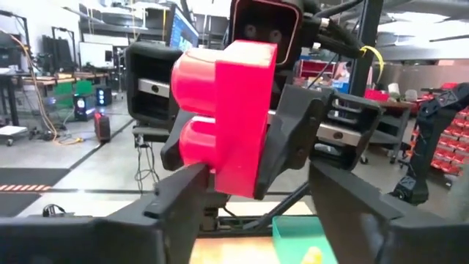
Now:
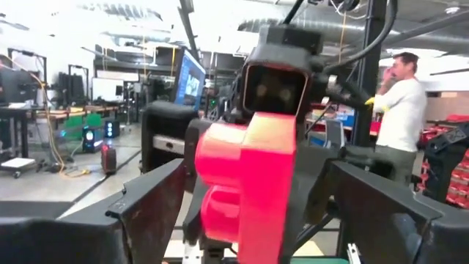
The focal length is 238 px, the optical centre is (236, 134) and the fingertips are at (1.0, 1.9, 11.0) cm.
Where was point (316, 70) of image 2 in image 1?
[308, 10]
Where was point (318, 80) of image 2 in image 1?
[309, 20]
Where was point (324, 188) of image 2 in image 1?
[309, 132]
